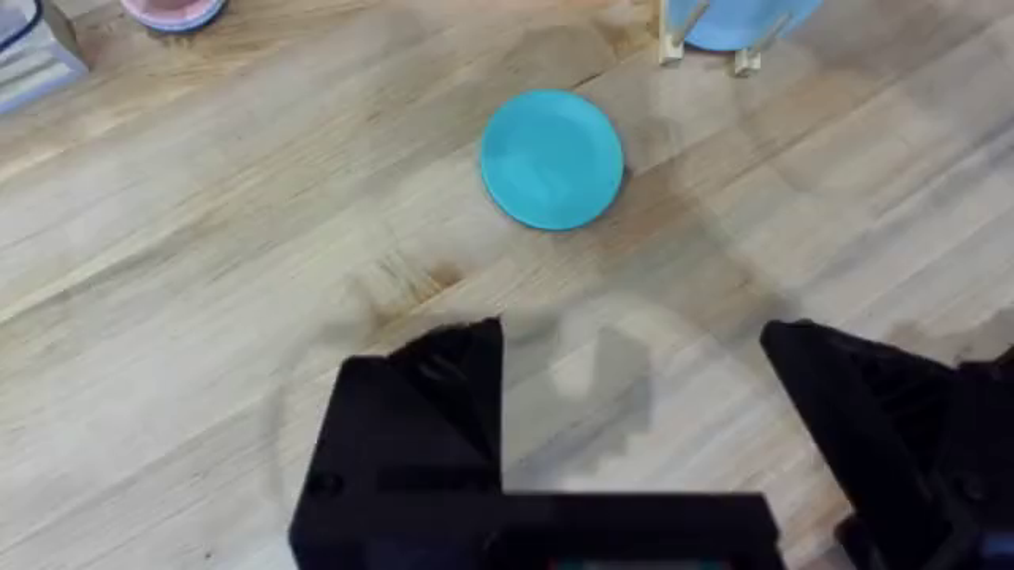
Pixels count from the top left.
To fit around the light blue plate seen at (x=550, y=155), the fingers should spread 11.3 centimeters.
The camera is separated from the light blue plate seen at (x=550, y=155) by 46.0 centimeters.
